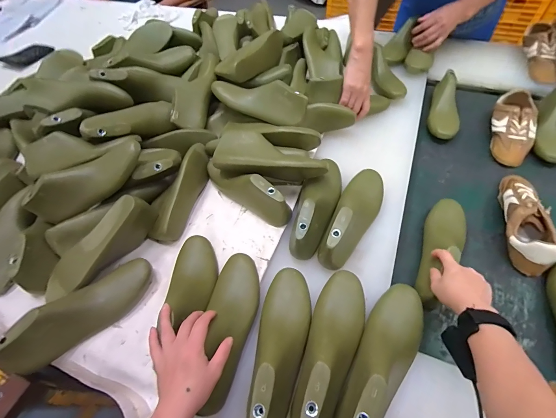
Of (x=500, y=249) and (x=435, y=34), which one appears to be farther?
(x=435, y=34)

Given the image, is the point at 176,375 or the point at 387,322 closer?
the point at 176,375

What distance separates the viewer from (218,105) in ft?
2.66

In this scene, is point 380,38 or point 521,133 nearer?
point 521,133

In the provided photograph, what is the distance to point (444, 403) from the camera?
426 millimetres

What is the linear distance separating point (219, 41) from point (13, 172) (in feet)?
2.26

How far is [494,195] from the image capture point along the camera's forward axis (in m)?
0.69

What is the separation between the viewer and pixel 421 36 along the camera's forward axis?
89.1cm

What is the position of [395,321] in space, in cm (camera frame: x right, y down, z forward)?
(18.4, 17.7, 45.1)

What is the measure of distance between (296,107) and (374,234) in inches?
13.54

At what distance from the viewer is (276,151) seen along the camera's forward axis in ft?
2.09

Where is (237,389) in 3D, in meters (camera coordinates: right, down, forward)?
(-0.064, 0.285, 0.456)

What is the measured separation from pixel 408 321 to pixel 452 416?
0.444ft

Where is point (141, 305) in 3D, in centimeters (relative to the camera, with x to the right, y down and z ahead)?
(-25.5, 17.9, 53.8)

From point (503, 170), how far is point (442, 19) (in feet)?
1.59

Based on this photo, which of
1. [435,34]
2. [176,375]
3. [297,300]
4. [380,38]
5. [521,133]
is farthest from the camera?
[380,38]

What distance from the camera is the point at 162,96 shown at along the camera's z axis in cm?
79.6

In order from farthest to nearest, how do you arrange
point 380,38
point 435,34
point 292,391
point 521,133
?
point 380,38, point 435,34, point 521,133, point 292,391

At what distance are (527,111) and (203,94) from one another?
84.6 cm

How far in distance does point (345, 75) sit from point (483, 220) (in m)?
0.47

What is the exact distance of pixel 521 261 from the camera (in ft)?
1.89

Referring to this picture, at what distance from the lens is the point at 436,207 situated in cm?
63.1

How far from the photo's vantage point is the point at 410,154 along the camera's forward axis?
0.71m
